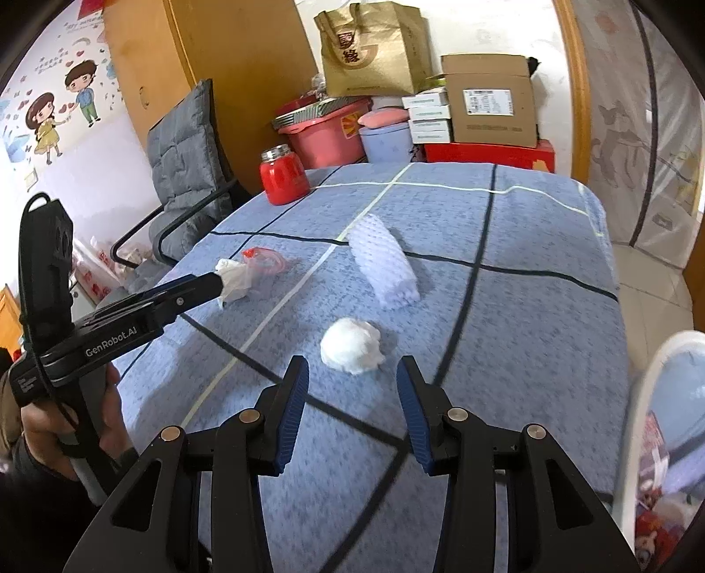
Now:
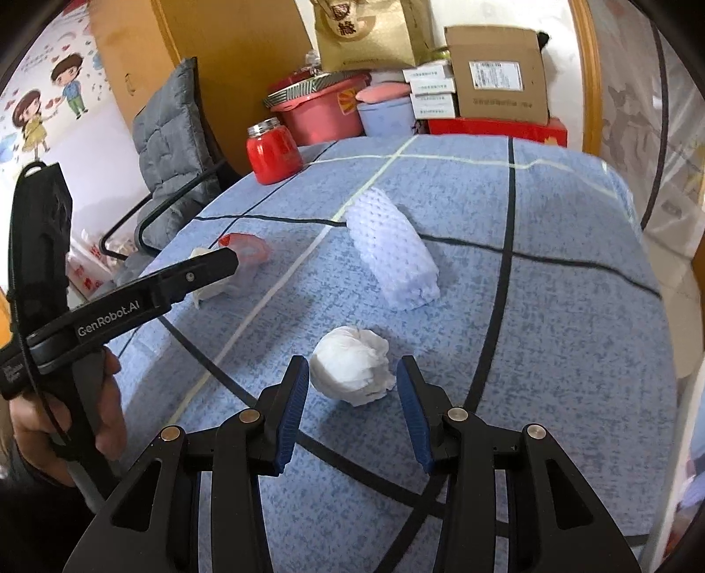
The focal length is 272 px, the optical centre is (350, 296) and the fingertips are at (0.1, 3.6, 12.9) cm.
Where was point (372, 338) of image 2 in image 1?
[367, 326]
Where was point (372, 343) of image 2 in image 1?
[367, 329]
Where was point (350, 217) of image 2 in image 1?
[352, 238]
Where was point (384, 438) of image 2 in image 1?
[376, 398]
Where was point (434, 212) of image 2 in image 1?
[420, 234]
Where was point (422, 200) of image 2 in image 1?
[412, 224]
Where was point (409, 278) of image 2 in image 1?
[395, 284]
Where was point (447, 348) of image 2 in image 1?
[423, 336]
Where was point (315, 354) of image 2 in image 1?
[323, 340]
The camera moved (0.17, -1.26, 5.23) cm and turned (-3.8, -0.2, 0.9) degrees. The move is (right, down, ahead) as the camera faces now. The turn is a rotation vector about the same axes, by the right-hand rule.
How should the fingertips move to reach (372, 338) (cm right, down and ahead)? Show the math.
In image 1: (367, 326)
Lens distortion: small
With the camera's turn undone = (367, 326) rotated by (3.8, 0.2, -0.9) degrees = (368, 308)
Parallax in y = 308 - 338 = -30 px
Pixels from centre = 308 - 296 = 12 px
Depth = (focal length · move down - pixels from centre · move ahead) / parallax = (272 · (-1.26) - 12 · 5.23) / (-30) = (-342.72 - 62.76) / (-30) = -405.48 / (-30) = 13.5 cm
Right of the camera = (x - centre x) · depth / focal length = (372 - 350) · 13.5 / 272 = 1.1 cm
Down from the camera = (y - centre y) · depth / focal length = (338 - 296) · 13.5 / 272 = 2.1 cm
Offset = (right, down, depth) - fingertips = (1.1, 2.1, 13.5) - (0.1, 3.6, 12.9) = (1.0, -1.5, 0.6) cm
Between the fingers? maybe
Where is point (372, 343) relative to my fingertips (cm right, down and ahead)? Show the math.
In image 1: (367, 329)
Lens distortion: small
With the camera's turn undone = (367, 329) rotated by (3.8, 0.2, -0.9) degrees = (368, 311)
Parallax in y = 311 - 343 = -32 px
Pixels from centre = 311 - 296 = 15 px
Depth = (focal length · move down - pixels from centre · move ahead) / parallax = (272 · (-1.26) - 15 · 5.23) / (-32) = (-342.72 - 78.45) / (-32) = -421.17 / (-32) = 13.2 cm
Right of the camera = (x - centre x) · depth / focal length = (372 - 350) · 13.2 / 272 = 1.1 cm
Down from the camera = (y - centre y) · depth / focal length = (343 - 296) · 13.2 / 272 = 2.3 cm
Offset = (right, down, depth) - fingertips = (1.1, 2.3, 13.2) - (0.1, 3.6, 12.9) = (1.0, -1.3, 0.3) cm
Between the fingers? maybe
